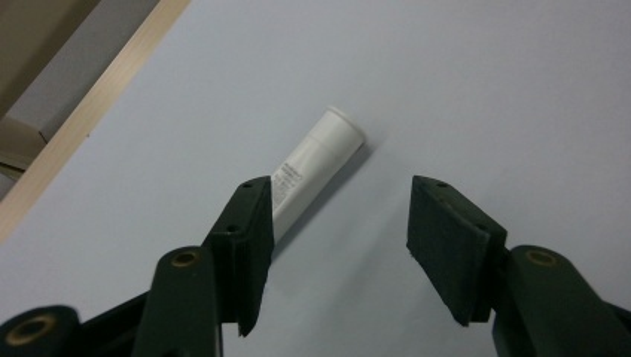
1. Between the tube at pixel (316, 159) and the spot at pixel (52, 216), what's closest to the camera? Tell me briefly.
The tube at pixel (316, 159), I think.
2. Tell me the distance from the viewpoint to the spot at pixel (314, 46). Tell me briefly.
211 mm.
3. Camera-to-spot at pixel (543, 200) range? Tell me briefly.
130 mm.
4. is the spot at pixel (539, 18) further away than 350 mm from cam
no
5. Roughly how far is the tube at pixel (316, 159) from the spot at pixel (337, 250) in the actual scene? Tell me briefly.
My estimate is 45 mm.
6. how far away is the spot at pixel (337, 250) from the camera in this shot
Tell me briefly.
The depth is 157 mm.
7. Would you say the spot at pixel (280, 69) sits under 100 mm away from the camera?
no
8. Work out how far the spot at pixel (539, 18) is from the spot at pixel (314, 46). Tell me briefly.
That's roughly 123 mm.
